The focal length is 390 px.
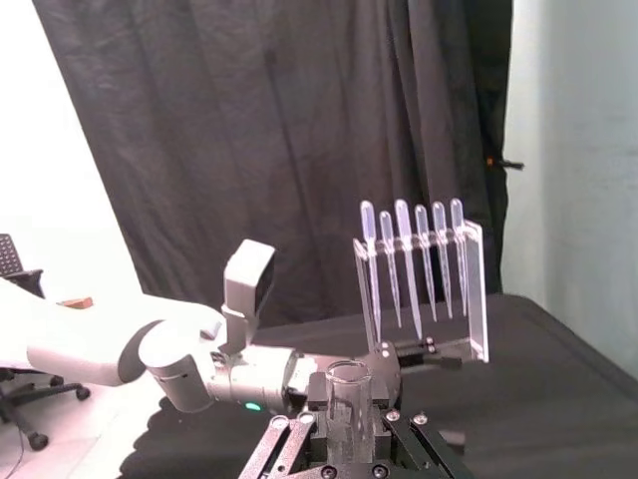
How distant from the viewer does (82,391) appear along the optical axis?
2.10 metres

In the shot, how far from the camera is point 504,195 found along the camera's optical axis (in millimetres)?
1082

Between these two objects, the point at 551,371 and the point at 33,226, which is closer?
the point at 551,371

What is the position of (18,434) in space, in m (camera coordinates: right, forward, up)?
(-1.459, 1.867, -0.905)

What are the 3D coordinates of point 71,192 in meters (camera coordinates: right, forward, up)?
(-1.116, 1.726, 0.238)

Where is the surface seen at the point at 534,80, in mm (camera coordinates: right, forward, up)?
(573, 1053, 448)

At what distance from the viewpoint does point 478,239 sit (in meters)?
0.49

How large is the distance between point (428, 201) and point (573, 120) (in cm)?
39.3

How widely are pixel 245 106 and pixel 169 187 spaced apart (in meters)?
0.37

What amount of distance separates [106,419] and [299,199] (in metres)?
1.49

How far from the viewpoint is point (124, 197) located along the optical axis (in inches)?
52.29

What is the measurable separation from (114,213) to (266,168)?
0.59 m

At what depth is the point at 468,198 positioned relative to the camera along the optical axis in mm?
807

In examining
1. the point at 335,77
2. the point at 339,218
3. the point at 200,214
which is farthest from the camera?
the point at 200,214

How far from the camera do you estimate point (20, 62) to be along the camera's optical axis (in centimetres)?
158.4

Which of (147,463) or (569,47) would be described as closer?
(147,463)

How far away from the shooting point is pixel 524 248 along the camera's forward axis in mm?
1299

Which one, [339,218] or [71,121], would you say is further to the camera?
[71,121]

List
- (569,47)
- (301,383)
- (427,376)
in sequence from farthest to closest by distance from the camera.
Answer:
(569,47) → (427,376) → (301,383)

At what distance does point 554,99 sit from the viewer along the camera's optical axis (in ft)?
3.21

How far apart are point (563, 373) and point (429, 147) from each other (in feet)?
1.60

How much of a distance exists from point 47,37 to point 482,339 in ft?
4.97

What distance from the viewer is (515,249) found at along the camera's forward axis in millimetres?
1374
